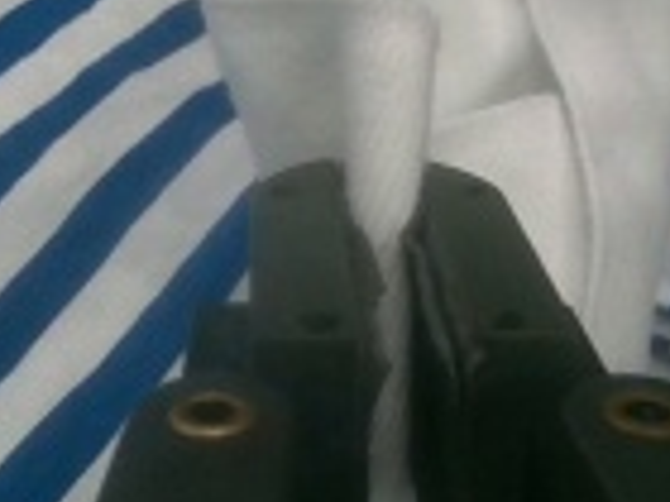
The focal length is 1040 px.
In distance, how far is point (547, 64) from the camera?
13.0 cm

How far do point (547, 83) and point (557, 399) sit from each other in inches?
2.54

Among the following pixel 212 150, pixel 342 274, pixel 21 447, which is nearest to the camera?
pixel 342 274

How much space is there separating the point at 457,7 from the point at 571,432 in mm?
74

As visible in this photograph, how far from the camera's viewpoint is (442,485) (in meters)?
0.08

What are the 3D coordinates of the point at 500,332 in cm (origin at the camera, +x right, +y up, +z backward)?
(1.2, -0.6, -7.8)

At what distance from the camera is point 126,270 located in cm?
16.0

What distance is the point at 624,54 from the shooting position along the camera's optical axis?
0.14 meters

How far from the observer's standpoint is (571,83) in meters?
0.13

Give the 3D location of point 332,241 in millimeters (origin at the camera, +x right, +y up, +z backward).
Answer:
(0, 1, -91)

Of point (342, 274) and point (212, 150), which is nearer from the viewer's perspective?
point (342, 274)

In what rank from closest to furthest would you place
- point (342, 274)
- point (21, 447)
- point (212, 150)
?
point (342, 274) < point (21, 447) < point (212, 150)

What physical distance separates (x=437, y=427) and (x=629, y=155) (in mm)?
61

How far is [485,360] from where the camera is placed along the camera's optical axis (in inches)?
3.01

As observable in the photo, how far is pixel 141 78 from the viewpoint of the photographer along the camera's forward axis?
185mm

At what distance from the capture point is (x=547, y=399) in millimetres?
76

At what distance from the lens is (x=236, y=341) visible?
0.09m

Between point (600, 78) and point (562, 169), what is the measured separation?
0.055ft

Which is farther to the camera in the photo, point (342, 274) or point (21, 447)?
point (21, 447)

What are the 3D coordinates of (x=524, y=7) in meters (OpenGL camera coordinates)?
(0.024, 0.031, -0.132)

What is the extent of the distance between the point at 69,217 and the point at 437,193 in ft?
0.27
